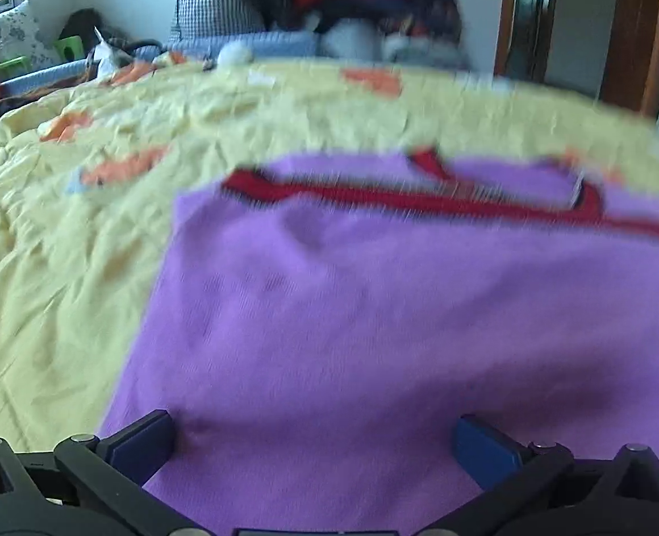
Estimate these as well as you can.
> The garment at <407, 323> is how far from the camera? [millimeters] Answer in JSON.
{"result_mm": 178}
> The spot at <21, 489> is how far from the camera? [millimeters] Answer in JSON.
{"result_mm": 56}
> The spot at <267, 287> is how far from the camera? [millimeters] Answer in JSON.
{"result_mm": 189}
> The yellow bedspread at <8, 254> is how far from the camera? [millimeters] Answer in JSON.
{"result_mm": 232}
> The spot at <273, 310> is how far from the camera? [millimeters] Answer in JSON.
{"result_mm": 179}
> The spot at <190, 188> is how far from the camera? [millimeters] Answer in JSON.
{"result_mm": 292}
